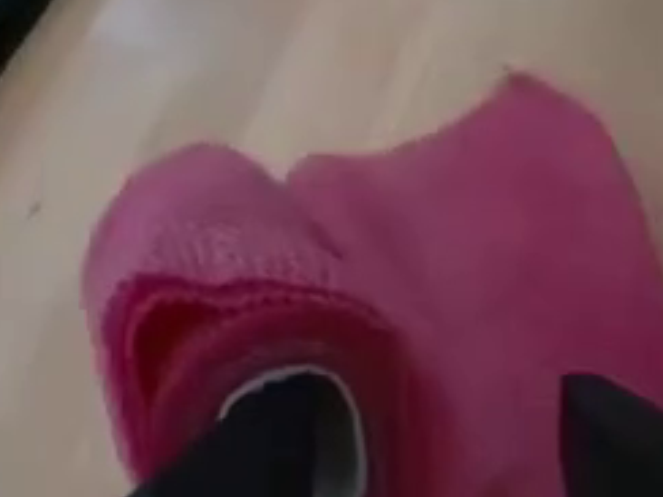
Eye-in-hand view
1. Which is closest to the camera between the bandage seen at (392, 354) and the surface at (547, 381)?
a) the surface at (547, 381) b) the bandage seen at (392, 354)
b
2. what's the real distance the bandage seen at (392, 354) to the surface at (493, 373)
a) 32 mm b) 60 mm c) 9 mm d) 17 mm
a
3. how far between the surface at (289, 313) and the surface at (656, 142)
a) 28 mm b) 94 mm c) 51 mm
b
